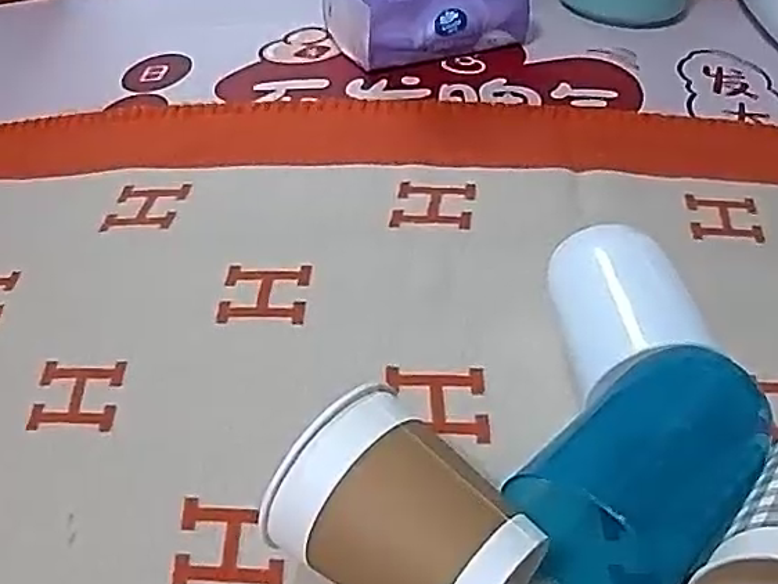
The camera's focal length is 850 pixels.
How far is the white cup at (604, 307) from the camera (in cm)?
37.9
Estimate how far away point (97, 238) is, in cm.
46.0
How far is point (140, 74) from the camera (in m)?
0.598
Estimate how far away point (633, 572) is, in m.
0.293
